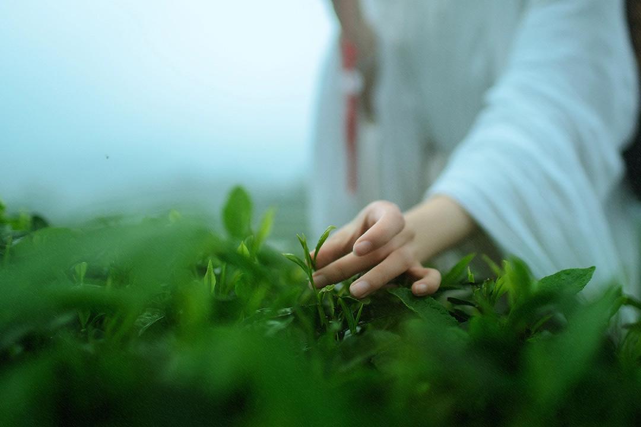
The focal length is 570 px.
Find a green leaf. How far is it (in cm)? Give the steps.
Location: (425, 308)
Edge pixels: (390, 289), (457, 325)
Size in pixels = sqrt((457 - 390)^2 + (325 - 289)^2) = 76 px
Real size: about 7.5 cm
Distance from the camera = focal length * real size / size in pixels = 570 * 7.5 / 76 = 56.2 cm
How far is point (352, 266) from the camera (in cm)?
73.0
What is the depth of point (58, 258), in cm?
42.0
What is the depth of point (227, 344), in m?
0.40
